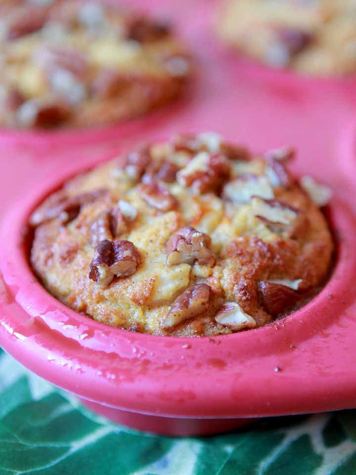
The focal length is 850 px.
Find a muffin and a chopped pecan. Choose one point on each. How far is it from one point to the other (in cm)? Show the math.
Muffin: at (185, 239), depth ≈ 18.0 cm
Chopped pecan: at (64, 207), depth ≈ 19.9 cm
Gap across the image ≈ 2.9 cm
Depth gap = 19.9 − 18.0 = 1.9 cm
Distance = √(gap across the image² + depth gap²) = √(2.9² + 1.9²) = 3.5 cm
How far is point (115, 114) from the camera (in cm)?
25.3
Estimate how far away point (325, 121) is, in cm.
25.4
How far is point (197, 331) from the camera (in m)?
0.174
